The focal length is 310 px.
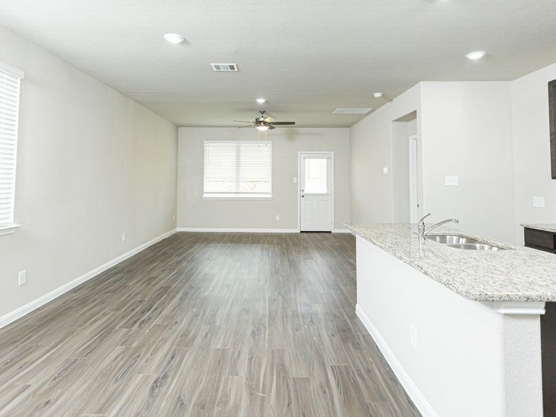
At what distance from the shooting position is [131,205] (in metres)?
5.16

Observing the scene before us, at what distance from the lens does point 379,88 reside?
180 inches

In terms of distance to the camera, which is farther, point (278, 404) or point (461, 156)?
point (461, 156)

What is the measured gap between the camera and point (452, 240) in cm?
244

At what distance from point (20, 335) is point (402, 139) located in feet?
18.3

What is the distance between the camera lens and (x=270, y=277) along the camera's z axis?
4.10 meters

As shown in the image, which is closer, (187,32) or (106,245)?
(187,32)

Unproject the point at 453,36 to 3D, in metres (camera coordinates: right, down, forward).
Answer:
(1.67, -1.65, 3.00)

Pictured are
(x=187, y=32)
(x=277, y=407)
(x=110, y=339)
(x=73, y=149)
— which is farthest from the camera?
(x=73, y=149)

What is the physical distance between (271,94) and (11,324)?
4.22 metres

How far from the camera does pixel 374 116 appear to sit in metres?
6.08

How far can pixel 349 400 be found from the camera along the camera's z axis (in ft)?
5.76

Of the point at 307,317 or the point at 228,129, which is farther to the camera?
the point at 228,129

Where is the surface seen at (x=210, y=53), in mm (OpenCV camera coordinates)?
(-723, -1662, 3241)

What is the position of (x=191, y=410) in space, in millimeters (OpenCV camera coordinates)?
(-473, 1096, 1642)

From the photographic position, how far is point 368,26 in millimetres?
2770

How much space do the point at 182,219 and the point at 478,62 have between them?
264 inches

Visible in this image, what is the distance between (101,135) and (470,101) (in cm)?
513

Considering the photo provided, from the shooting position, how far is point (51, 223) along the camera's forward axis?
3.19 m

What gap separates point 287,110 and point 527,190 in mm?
3892

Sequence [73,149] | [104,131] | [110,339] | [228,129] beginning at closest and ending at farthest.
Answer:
[110,339]
[73,149]
[104,131]
[228,129]

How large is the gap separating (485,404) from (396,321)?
0.86 m

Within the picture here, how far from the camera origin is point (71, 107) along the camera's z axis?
3.47m
